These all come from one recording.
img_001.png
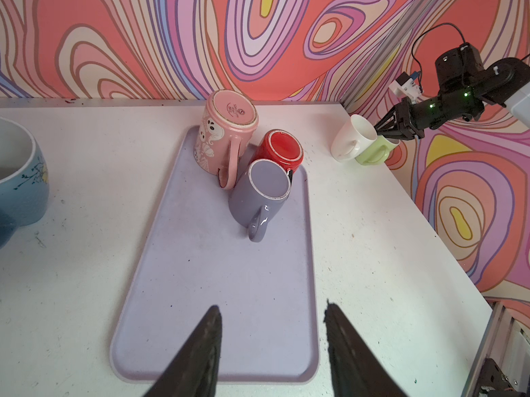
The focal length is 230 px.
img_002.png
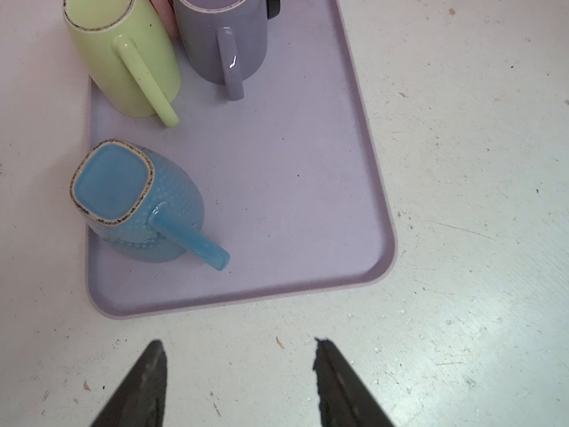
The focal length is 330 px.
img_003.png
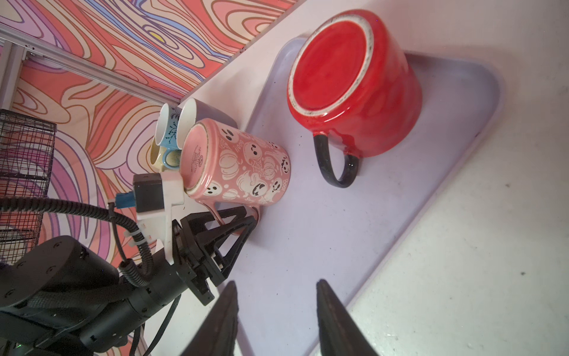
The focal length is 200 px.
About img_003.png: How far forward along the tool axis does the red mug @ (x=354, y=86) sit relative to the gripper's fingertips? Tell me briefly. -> 76 millimetres more.
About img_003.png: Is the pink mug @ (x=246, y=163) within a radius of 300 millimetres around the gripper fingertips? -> Yes
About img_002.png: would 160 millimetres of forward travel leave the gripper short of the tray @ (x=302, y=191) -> Yes
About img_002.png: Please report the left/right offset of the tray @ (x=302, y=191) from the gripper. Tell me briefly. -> Close to 60 millimetres to the right.
